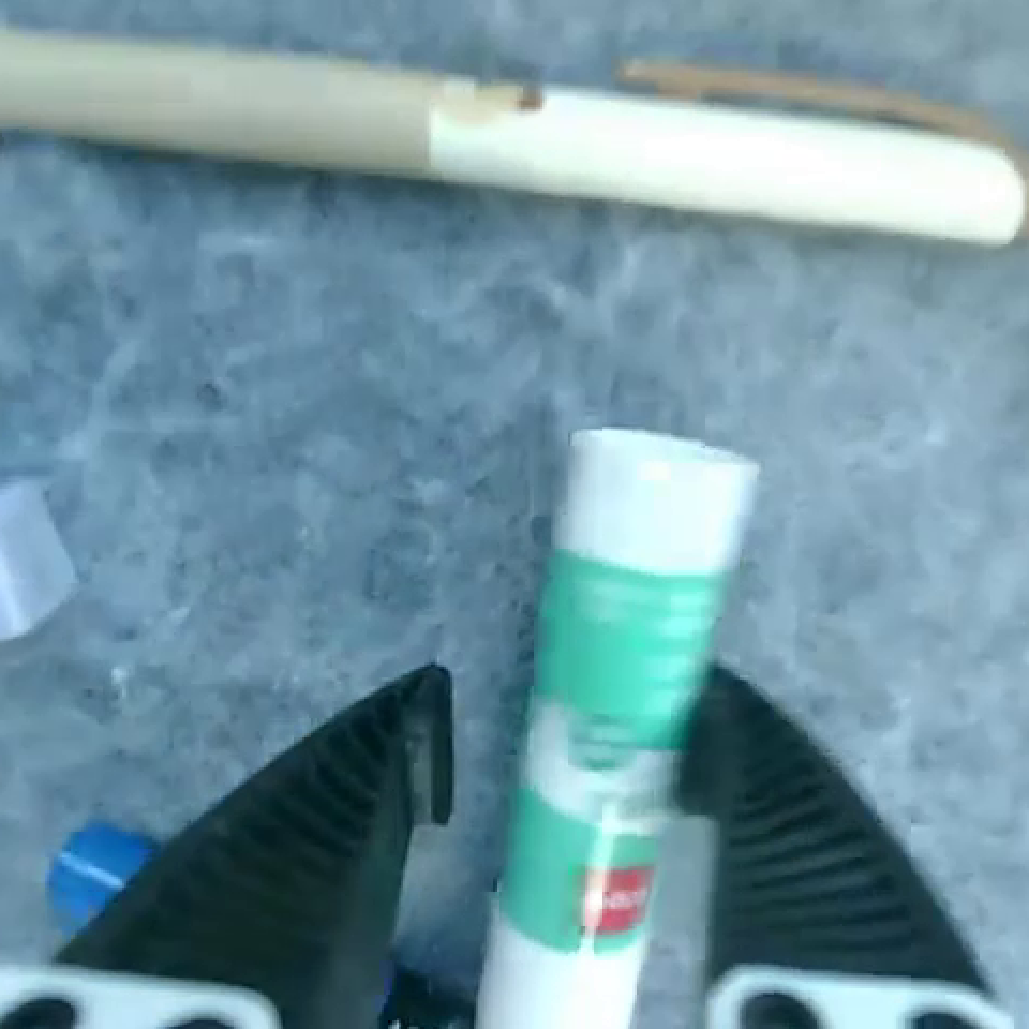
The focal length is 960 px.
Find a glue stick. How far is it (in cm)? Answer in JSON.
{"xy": [654, 509], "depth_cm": 10.2}
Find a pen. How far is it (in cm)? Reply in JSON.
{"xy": [882, 161], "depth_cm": 10.6}
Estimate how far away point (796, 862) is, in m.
0.09
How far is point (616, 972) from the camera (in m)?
0.12
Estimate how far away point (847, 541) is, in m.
0.12
